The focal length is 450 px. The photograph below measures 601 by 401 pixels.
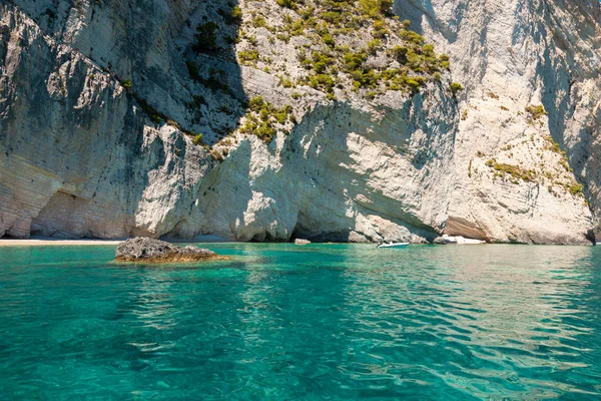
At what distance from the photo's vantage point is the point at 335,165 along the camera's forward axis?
169ft

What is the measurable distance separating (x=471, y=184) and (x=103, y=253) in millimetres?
45931

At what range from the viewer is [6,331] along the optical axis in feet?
29.8

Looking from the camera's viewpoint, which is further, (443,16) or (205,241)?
(443,16)

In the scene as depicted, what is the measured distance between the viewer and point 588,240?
2272 inches

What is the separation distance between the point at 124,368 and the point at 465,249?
39038 mm

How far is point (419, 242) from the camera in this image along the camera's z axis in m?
53.2

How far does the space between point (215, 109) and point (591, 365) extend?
42.5m

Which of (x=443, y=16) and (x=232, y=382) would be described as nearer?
(x=232, y=382)

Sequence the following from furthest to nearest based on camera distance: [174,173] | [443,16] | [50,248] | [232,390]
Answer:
[443,16] > [174,173] > [50,248] > [232,390]

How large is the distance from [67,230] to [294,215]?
861 inches

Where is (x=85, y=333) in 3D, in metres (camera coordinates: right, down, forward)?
(-4.35, 2.69, 9.16)

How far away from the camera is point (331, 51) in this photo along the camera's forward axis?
55219mm

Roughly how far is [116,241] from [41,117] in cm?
1048

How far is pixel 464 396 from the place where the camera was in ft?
20.9

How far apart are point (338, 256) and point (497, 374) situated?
74.1 feet

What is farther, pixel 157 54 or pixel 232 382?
pixel 157 54

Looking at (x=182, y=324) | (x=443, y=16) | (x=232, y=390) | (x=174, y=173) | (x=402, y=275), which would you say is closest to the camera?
(x=232, y=390)

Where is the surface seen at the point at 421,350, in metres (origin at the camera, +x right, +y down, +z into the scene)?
(2.26, 2.80, 8.48)

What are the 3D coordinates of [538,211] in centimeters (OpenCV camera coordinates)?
(3009, 133, 5725)

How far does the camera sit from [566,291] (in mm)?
16234

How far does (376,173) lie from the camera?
170ft

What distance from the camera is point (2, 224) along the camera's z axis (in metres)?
29.8
